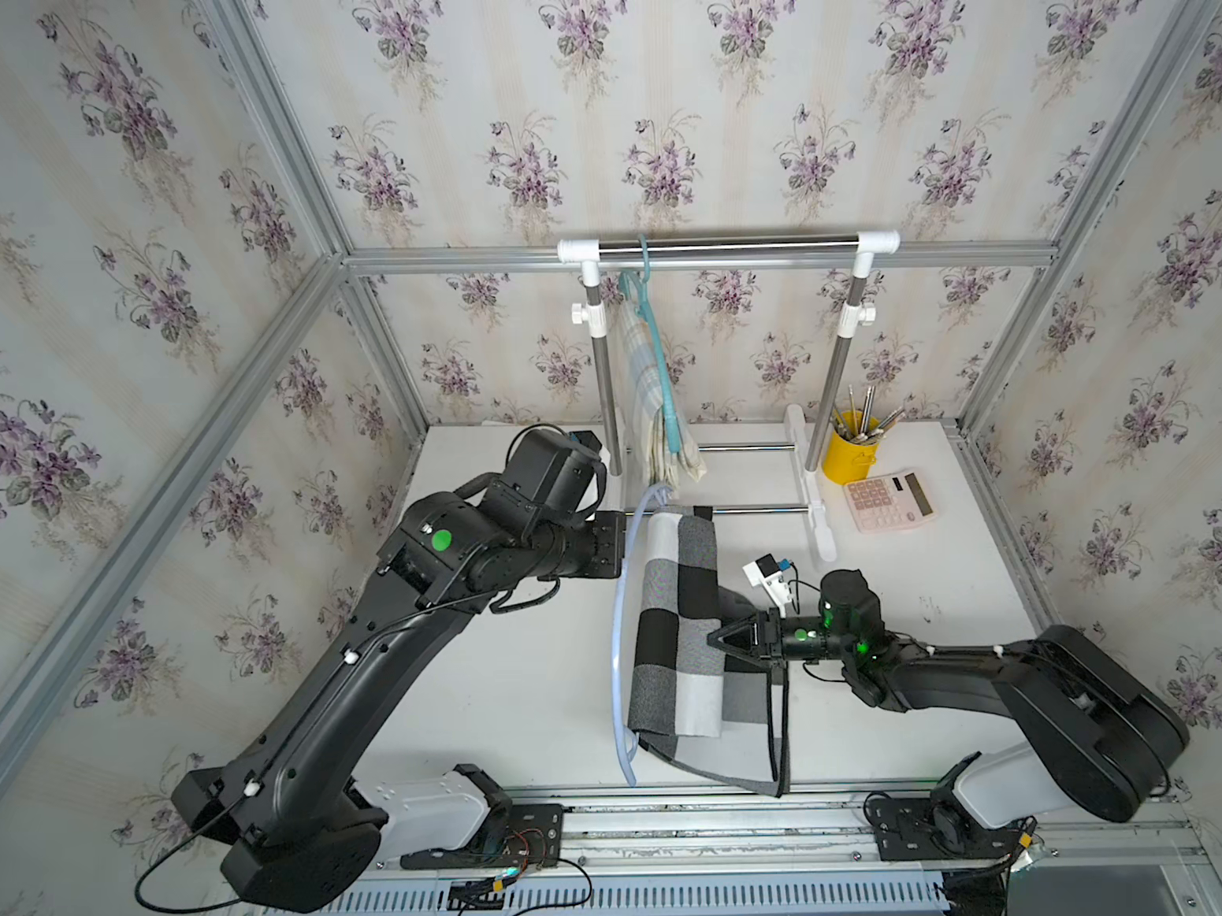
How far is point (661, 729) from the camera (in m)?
0.699
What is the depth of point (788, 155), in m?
0.886
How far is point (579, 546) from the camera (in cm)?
53.1
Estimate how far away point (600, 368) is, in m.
0.885
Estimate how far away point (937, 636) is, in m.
0.935
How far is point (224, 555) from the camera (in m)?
0.744
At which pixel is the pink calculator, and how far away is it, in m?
(900, 499), 1.080 m
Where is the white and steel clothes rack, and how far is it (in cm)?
(587, 254), 73.9 cm
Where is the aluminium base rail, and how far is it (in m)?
(710, 836), 0.760 m
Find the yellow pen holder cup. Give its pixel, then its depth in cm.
(851, 449), 105.5 cm
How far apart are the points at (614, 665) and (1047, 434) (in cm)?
89.7
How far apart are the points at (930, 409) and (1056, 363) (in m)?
0.278
